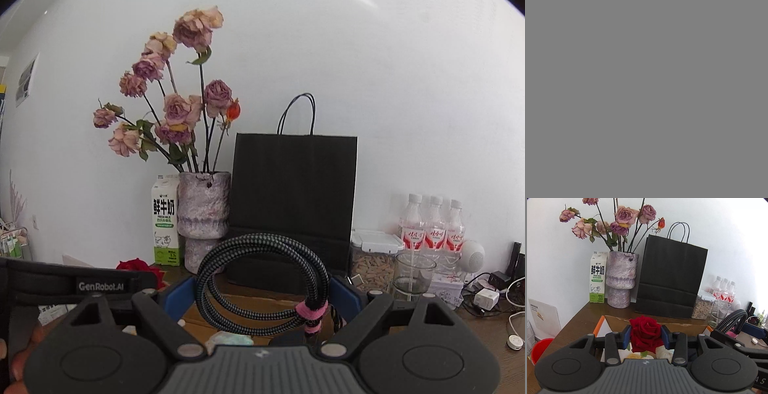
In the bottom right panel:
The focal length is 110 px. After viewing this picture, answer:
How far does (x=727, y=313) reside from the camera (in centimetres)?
50.2

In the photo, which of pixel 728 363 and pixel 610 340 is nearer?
pixel 728 363

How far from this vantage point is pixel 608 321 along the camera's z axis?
30.6 centimetres

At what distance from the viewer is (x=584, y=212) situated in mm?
429

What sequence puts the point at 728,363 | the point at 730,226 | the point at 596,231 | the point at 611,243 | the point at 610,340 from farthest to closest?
the point at 730,226 → the point at 611,243 → the point at 596,231 → the point at 610,340 → the point at 728,363

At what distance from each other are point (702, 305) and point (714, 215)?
1.696ft

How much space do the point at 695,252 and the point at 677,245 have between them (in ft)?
0.26

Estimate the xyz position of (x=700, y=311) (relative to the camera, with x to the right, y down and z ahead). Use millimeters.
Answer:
(260, 73, 510)

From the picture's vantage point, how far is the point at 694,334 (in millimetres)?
346

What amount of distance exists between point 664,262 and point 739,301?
560 millimetres

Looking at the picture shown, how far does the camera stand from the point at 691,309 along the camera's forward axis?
0.49 m

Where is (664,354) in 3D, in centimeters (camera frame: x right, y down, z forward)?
(4.1, 13.3, 23.6)

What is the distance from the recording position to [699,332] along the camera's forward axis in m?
0.34

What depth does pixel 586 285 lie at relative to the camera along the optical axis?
1.905 ft

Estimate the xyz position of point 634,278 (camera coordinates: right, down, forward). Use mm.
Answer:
(-56, -76, 479)

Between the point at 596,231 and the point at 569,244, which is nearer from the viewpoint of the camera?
the point at 596,231

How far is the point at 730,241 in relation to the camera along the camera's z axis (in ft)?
1.58

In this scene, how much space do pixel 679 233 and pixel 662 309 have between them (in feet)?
1.23

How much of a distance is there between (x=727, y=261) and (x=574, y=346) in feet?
2.41

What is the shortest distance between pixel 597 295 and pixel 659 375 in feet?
1.68

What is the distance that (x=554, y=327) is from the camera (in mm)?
696

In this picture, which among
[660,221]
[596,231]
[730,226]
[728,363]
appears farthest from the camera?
[730,226]

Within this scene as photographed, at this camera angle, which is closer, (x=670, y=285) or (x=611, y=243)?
(x=611, y=243)
